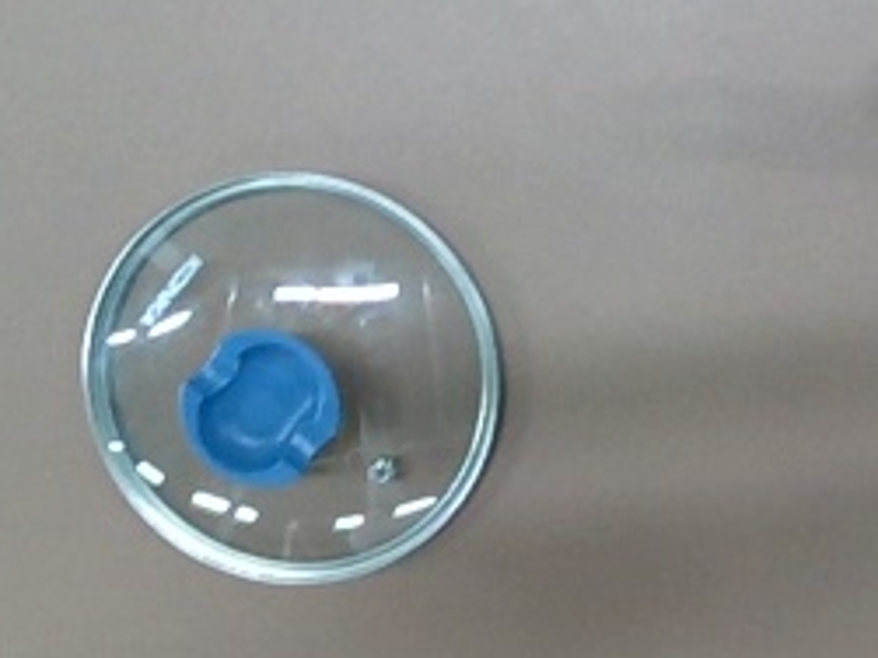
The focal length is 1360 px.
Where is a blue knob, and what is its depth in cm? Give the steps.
Location: (260, 411)
Edge pixels: (213, 466), (311, 347)
Apparent size = √((311 − 213)² + (466 − 347)²) = 154 px
Real size ≈ 5.9 cm
Depth = focal length × real size / apparent size = 1360 × 5.9 / 154 = 52.1 cm
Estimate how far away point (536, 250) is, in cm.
54.9
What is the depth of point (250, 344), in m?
0.513
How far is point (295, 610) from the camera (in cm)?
57.7
